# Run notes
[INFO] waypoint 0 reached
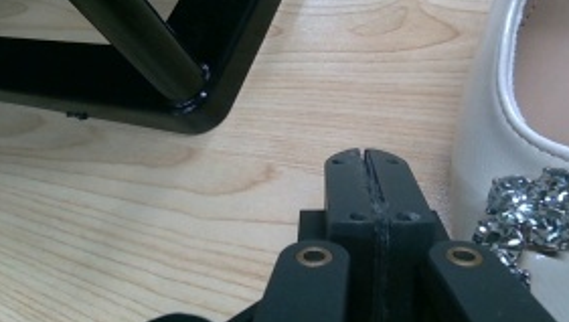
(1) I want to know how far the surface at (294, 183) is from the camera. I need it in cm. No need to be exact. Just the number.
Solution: 14
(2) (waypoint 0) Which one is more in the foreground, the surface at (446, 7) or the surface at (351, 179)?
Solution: surface at (351, 179)
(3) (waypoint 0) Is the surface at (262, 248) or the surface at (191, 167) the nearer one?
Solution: surface at (262, 248)
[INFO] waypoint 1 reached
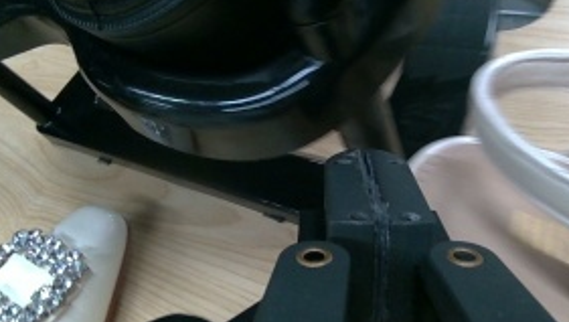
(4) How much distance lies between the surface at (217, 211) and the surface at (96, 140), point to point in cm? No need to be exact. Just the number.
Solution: 10
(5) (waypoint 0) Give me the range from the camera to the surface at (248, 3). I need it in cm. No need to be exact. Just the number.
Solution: 17
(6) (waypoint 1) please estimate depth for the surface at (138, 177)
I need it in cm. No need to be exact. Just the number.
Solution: 26
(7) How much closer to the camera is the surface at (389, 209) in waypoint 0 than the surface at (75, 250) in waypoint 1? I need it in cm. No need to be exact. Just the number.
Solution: 12
